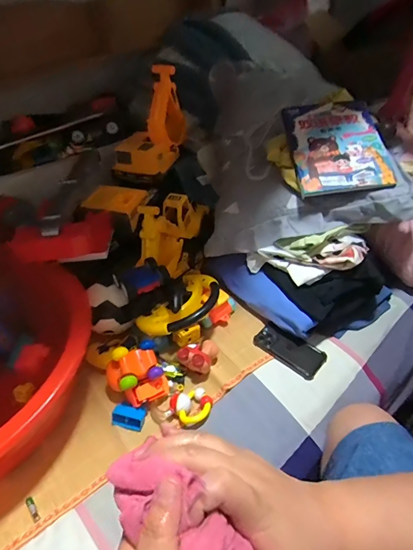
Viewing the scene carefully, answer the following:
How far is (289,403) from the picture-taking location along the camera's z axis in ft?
2.343

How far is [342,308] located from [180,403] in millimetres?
386

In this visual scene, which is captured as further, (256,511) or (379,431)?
(379,431)

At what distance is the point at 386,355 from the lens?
0.811 meters

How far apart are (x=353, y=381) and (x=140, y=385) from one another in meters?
0.430

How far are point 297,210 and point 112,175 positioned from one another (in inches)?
25.32

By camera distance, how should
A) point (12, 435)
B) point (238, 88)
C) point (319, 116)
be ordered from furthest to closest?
1. point (238, 88)
2. point (319, 116)
3. point (12, 435)

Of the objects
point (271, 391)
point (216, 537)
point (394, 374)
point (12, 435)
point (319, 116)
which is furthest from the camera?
point (319, 116)

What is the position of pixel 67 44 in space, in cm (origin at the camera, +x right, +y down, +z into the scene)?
(-49.1, -81.3, 129.6)

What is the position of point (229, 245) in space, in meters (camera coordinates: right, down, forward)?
(0.056, -0.071, 0.885)

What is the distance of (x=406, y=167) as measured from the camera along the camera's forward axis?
0.766 meters

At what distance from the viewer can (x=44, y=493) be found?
24.19 inches

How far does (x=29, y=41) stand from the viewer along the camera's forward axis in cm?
125.7

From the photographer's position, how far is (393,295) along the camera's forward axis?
84.3cm

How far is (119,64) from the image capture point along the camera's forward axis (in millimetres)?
1340

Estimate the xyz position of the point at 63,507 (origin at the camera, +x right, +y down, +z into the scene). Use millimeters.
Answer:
(-237, 385, 609)

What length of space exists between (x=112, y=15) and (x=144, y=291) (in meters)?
1.087

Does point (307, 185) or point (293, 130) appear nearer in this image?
point (307, 185)

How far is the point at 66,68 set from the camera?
4.366 ft

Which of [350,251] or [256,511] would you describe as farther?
[350,251]

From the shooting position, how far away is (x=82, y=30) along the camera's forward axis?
128.7cm

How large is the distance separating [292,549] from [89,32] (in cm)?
154.4

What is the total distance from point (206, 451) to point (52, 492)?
1.589ft
